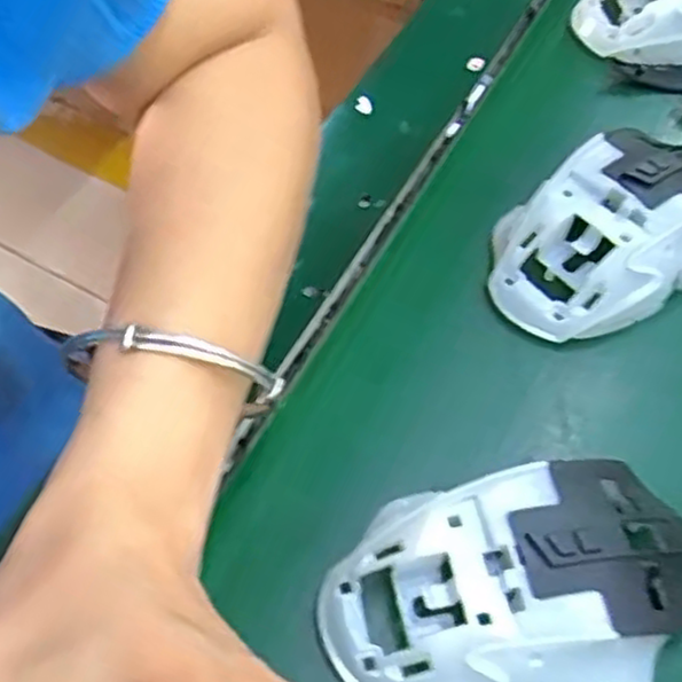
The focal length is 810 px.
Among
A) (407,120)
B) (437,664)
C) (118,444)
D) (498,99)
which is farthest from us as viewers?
(498,99)

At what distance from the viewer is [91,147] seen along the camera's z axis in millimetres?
1270

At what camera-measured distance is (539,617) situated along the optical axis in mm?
233

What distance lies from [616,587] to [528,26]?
0.971 feet

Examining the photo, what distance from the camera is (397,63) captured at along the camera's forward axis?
1.272 ft

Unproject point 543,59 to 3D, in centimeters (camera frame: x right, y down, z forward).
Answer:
(10.3, -14.4, 41.2)

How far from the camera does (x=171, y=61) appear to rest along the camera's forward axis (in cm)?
27.0

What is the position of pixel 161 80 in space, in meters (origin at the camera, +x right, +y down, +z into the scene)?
(-0.061, -0.089, 0.271)

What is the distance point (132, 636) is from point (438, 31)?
0.335 meters

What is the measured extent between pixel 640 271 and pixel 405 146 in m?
0.117

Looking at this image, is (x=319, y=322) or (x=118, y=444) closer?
(x=118, y=444)

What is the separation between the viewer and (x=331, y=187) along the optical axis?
0.350 meters

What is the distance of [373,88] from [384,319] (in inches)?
4.44

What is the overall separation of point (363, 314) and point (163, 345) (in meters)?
0.142

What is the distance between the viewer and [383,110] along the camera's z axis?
0.371m

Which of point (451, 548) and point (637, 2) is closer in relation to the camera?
point (451, 548)

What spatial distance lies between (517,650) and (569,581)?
0.079ft

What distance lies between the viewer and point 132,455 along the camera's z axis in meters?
0.213

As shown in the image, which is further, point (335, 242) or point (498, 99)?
point (498, 99)

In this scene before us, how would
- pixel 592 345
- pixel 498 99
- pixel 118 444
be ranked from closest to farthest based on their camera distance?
pixel 118 444, pixel 592 345, pixel 498 99

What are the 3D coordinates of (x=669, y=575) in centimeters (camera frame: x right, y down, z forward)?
(10.1, 7.2, 25.8)

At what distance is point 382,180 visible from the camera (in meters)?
0.349

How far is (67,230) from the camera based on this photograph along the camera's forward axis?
1.297 metres
